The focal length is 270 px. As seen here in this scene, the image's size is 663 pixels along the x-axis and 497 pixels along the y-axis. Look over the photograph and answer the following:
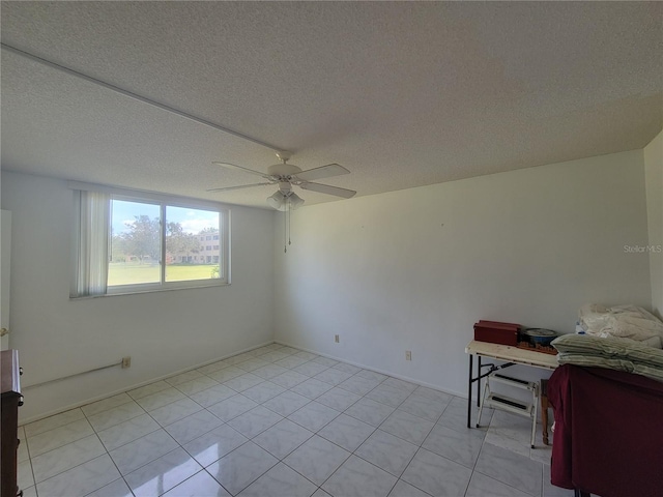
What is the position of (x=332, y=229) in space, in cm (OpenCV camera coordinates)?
(1, -29, 410)

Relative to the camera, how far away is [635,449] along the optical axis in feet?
4.40

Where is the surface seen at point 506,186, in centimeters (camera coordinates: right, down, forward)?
(178, -63, 272)

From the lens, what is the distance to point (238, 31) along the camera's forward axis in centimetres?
100

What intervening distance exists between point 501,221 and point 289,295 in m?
3.34

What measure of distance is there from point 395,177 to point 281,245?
264 cm

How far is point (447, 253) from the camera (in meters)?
3.08

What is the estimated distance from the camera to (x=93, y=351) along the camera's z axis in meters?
2.93

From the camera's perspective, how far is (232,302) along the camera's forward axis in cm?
428

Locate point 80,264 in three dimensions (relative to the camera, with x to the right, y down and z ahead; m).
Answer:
(-2.74, 0.17, 2.90)

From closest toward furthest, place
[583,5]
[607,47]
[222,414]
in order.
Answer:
[583,5] → [607,47] → [222,414]

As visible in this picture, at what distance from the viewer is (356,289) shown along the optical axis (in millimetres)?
3816

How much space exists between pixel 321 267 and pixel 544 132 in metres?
3.09

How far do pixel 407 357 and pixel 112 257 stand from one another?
3.76 meters

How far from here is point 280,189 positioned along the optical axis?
6.68 ft

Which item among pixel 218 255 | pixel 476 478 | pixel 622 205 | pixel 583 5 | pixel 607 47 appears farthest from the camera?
pixel 218 255

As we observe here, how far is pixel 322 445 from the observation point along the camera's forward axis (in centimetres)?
222

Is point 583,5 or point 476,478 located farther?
point 476,478

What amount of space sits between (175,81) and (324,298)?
3369mm

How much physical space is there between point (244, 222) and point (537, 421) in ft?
14.4

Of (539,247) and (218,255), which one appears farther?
(218,255)

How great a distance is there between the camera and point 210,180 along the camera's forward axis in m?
2.90
